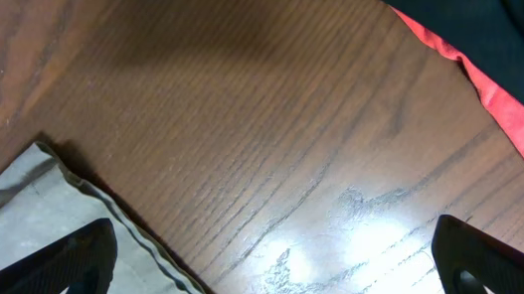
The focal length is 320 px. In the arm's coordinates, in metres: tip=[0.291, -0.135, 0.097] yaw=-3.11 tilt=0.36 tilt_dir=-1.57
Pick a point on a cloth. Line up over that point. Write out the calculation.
Cloth: pixel (39, 203)
Spot straight below the gripper: (270, 169)
Gap right in the picture ≈ -0.147 m
Gap up in the picture ≈ -0.022 m
Picture right, in the arm's axes = (cos(yaw), sin(yaw)) = (cos(-3.11), sin(-3.11)) = (-1.000, -0.032)
Picture up, in the arm's axes = (-sin(yaw), cos(yaw)) = (0.032, -1.000)
Move = gap right · picture right + gap up · picture up = -0.147 · (-1.000, -0.032) + (-0.022) · (0.032, -1.000) = (0.146, 0.027) m
Target = tip + move = (0.291, -0.135) + (0.146, 0.027) = (0.437, -0.108) m
Length of the move = √(0.146² + 0.027²) = 0.148 m
Lined up before the move (within 0.02 m)? 0.148 ≥ 0.02, so no
